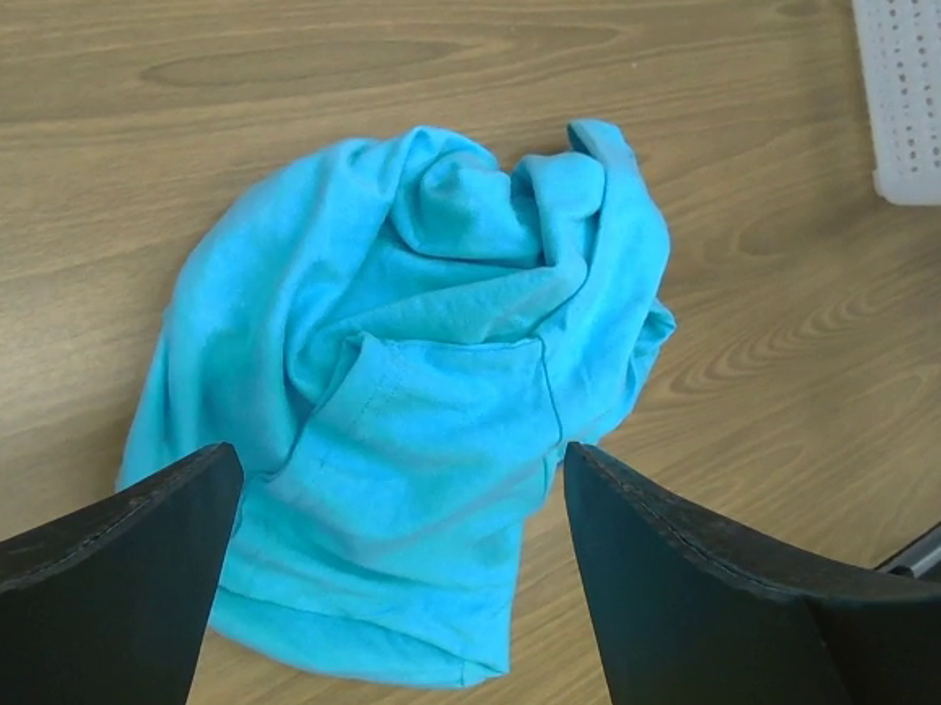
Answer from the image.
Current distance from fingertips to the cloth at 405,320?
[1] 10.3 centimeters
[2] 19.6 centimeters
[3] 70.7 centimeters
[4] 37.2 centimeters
1
